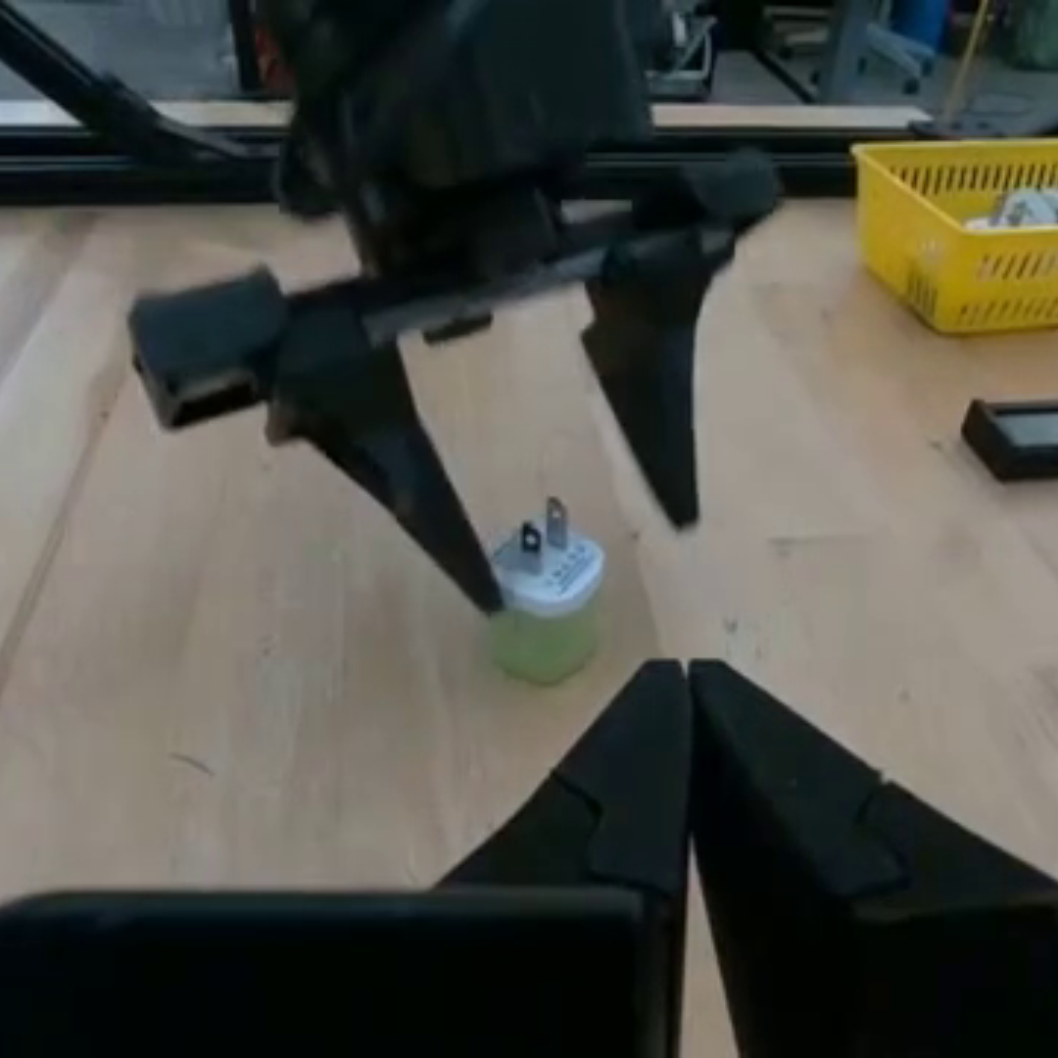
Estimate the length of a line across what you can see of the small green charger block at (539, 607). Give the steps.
Physical size: about 2.5 cm
Edge pixels: (505, 605), (593, 612)
Size in the image = sqrt((593 - 505)^2 + (612 - 605)^2) = 88 px
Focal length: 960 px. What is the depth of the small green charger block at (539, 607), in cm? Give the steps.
Depth = focal length * physical size / size in the image = 960 * 2.5 / 88 = 27.3 cm
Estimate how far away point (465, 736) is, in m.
0.266
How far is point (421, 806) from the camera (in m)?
0.247
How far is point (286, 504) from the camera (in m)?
0.339
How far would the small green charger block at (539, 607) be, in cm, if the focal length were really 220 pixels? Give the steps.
Depth = focal length * physical size / size in the image = 220 * 2.5 / 88 = 6.2 cm
